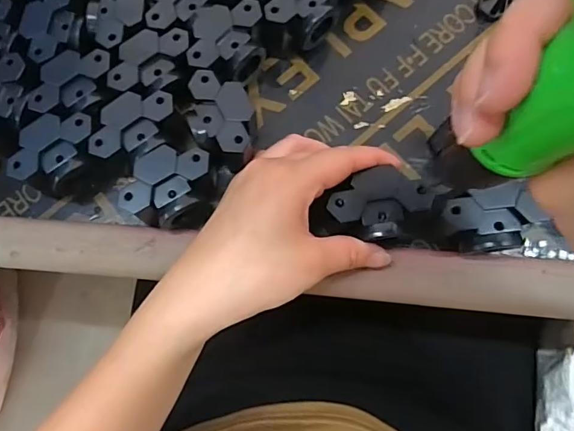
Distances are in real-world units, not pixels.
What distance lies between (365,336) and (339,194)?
23.3 cm

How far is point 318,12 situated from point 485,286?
19.4cm

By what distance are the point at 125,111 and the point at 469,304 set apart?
0.766ft

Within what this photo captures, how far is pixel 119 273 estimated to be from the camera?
27.2 centimetres

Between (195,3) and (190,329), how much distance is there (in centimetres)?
20.3

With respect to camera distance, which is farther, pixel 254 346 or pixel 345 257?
pixel 254 346

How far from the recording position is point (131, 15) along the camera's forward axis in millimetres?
275

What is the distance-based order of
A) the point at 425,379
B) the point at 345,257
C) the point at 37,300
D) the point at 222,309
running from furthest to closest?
1. the point at 37,300
2. the point at 425,379
3. the point at 345,257
4. the point at 222,309

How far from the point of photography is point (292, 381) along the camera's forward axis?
0.447m

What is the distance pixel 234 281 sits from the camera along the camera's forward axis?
0.215 metres

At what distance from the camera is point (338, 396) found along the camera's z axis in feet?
1.453

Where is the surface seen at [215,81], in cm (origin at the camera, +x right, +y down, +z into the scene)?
(-4.4, -8.1, 26.6)

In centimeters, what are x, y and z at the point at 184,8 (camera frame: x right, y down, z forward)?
(-6.6, -13.3, 27.9)

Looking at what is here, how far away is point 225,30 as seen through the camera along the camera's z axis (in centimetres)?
27.4

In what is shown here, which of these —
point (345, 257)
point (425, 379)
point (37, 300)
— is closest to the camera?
point (345, 257)

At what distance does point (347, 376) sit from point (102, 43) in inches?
14.16

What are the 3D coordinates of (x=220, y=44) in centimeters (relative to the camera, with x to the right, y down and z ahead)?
(-4.2, -10.6, 27.3)

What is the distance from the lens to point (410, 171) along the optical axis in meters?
0.257

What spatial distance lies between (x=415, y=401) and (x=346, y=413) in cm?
11.6

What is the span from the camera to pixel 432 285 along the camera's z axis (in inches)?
10.99

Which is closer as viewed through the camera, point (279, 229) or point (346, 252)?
point (279, 229)

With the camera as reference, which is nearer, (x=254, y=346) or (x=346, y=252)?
(x=346, y=252)

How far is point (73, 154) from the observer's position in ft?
0.853
